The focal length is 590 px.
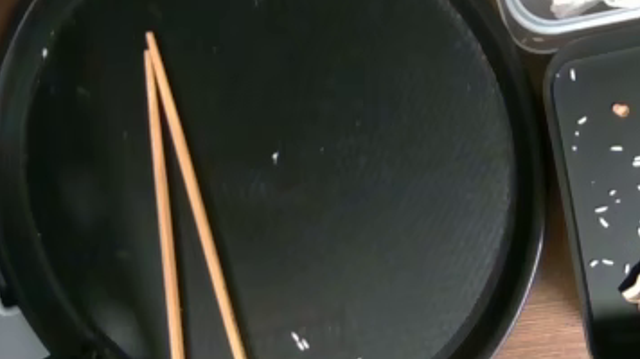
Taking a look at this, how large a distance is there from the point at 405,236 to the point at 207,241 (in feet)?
0.426

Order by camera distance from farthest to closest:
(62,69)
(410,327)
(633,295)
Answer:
(62,69)
(410,327)
(633,295)

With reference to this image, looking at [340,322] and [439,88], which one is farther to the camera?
[340,322]

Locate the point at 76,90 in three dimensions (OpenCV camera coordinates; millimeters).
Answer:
(-160, -59, 405)

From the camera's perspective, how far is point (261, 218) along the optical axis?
380 millimetres

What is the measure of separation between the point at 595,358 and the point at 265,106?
243 mm

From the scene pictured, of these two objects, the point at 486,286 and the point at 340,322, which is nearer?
the point at 486,286

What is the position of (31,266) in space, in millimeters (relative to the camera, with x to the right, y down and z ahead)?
(-195, 59, 424)

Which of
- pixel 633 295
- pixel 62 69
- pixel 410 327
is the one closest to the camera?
pixel 633 295

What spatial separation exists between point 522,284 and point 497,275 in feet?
0.058

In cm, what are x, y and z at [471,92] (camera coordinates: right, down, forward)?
(8.9, -5.1, 33.1)

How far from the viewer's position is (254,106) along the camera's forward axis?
0.371m

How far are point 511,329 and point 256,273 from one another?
0.163m

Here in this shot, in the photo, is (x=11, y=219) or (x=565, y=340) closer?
(x=565, y=340)

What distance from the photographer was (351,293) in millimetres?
370

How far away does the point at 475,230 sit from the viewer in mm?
342

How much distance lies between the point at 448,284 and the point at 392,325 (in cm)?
4.5

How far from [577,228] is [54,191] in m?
0.343

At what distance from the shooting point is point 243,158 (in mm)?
378

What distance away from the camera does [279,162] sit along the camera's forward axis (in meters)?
0.371

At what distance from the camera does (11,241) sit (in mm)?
416

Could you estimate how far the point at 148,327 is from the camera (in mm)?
416

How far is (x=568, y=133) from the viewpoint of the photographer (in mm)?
320
